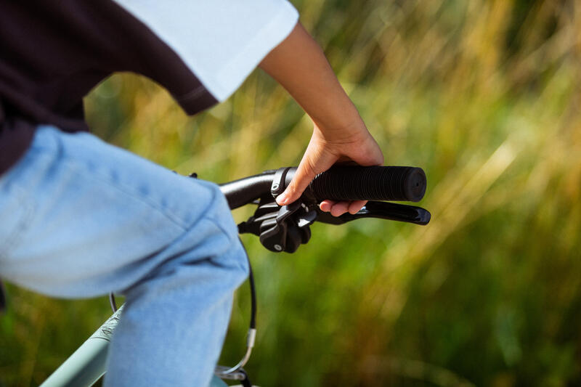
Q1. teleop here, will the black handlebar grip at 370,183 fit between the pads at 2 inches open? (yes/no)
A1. Yes

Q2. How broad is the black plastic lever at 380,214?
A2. 0.6 inches

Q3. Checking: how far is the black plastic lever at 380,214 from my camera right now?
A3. 32.4 inches

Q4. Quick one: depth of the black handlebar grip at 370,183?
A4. 30.5 inches

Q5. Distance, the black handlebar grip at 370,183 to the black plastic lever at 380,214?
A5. 2.3 inches

